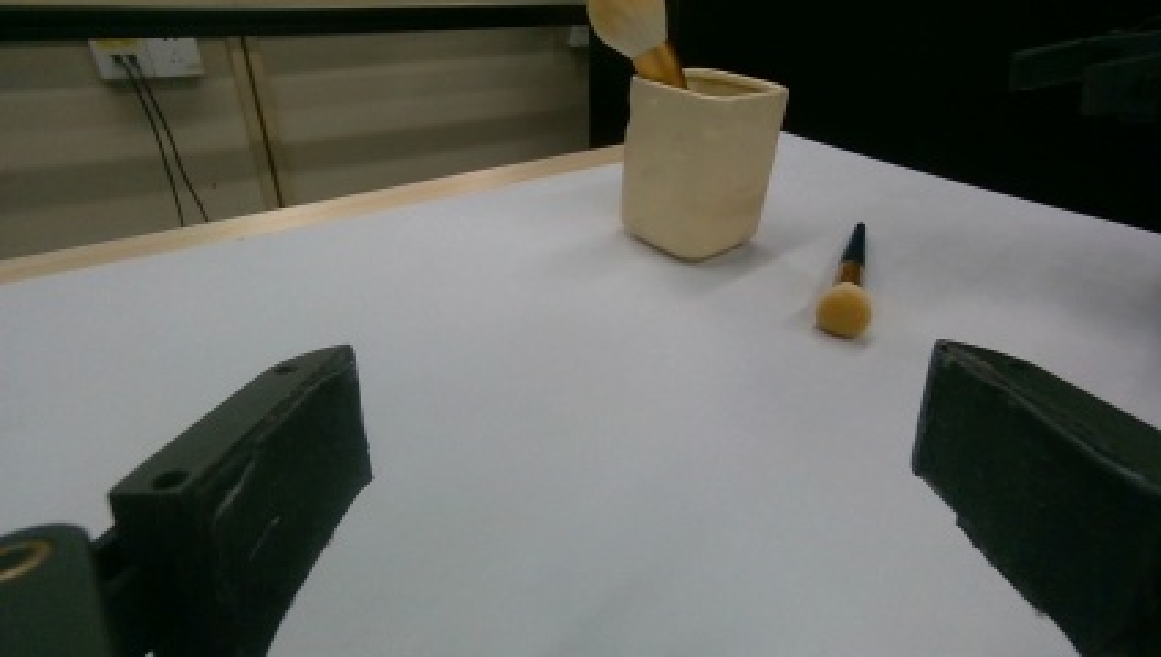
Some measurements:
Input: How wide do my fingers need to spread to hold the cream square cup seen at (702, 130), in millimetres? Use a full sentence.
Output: Width-wise, the cream square cup seen at (702, 130) comes in at 98 millimetres.
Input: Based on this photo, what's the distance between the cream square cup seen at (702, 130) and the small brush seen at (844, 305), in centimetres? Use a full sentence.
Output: Going straight from the cream square cup seen at (702, 130) to the small brush seen at (844, 305) covers 13.1 centimetres.
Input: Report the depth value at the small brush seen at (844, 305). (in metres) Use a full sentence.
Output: Relative to the camera, the small brush seen at (844, 305) sits at a depth of 0.324 metres.
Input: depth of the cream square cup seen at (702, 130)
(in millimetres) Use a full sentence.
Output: The estimated depth of the cream square cup seen at (702, 130) from the camera is 352 millimetres.
